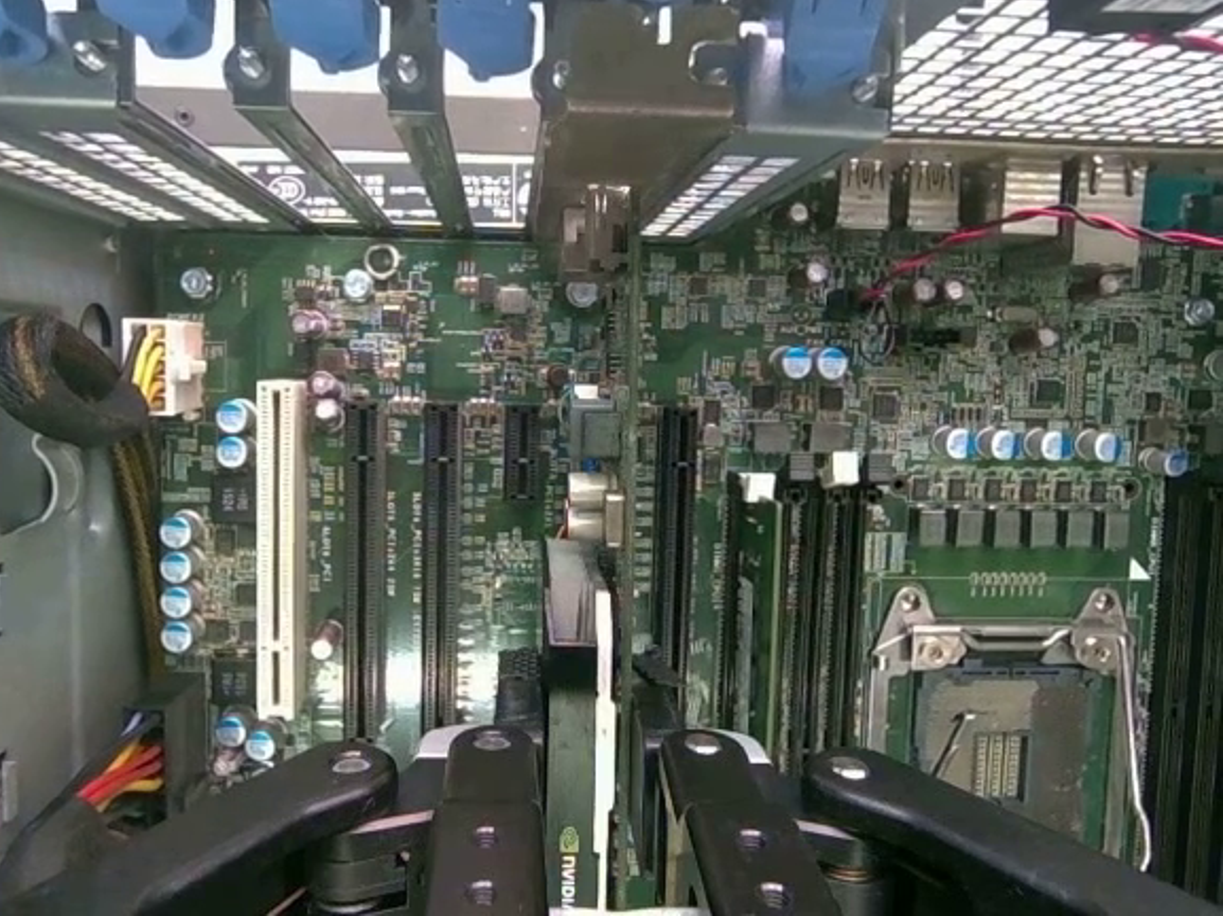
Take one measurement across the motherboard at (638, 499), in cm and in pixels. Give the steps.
True size: about 27.4 cm
Edges: (163, 459), (1162, 544)
Apparent size = sqrt((1162 - 163)^2 + (544 - 459)^2) = 1003 px
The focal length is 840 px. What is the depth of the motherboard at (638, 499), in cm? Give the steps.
Depth = focal length * true size / apparent size = 840 * 27.4 / 1003 = 22.9 cm
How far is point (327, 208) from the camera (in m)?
0.196
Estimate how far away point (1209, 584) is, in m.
0.231
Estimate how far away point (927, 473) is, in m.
0.227
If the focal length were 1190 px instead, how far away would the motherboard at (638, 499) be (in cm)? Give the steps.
Depth = focal length * true size / apparent size = 1190 * 27.4 / 1003 = 32.5 cm
